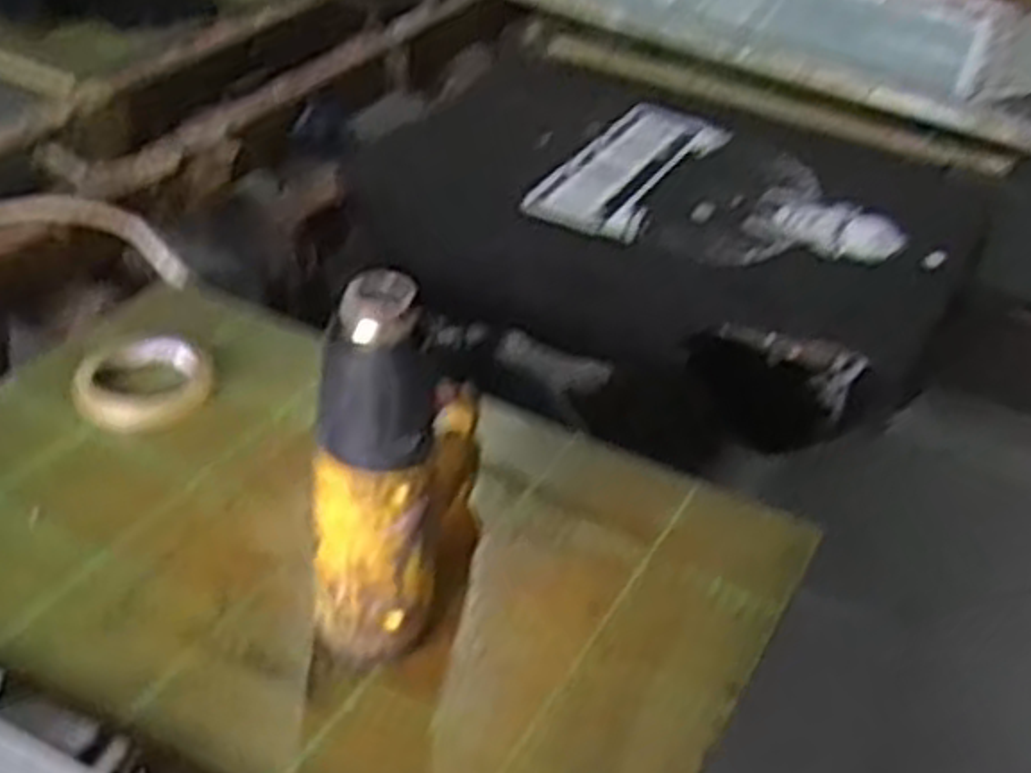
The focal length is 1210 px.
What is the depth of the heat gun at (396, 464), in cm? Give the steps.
Edges: (394, 269), (394, 657)
Actual size ≈ 24.0 cm
Apparent size = 657 - 269 = 388 px
Distance from the camera = focal length · actual size / apparent size = 1210 · 24.0 / 388 = 74.8 cm
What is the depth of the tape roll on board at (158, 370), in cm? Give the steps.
Edges: (72, 400), (215, 369)
Actual size ≈ 11.2 cm
Apparent size = √((215 - 72)² + (400 - 369)²) = 146 px
Distance from the camera = focal length · actual size / apparent size = 1210 · 11.2 / 146 = 92.8 cm
